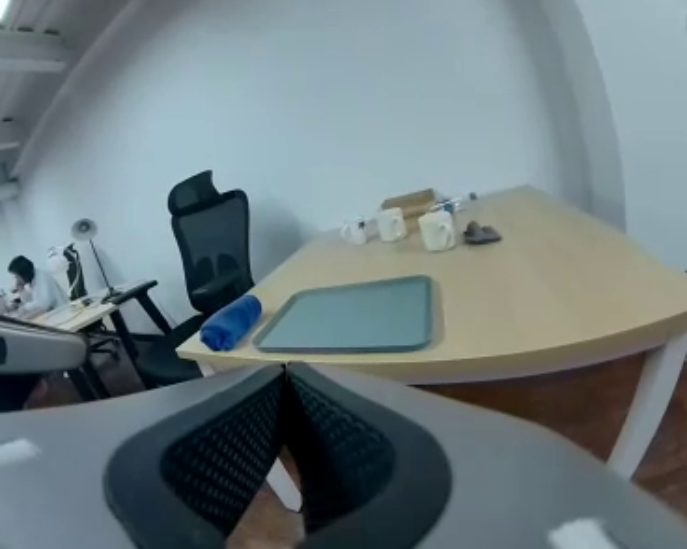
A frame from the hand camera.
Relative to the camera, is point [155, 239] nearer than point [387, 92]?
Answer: no
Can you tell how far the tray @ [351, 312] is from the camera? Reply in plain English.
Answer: From where the picture was taken, the tray @ [351, 312] is about 23.8 in away.
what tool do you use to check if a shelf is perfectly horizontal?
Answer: a spirit level
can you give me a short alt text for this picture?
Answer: a gripper faces a light wood table with a tray, a rolled blue cloth and some white mugs in an office.
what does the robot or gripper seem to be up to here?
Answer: it looks like it's getting ready to handle or tidy the things on a table, though nothing is being held yet.
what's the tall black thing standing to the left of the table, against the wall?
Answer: it's a black office chair with a mesh back and a headrest.
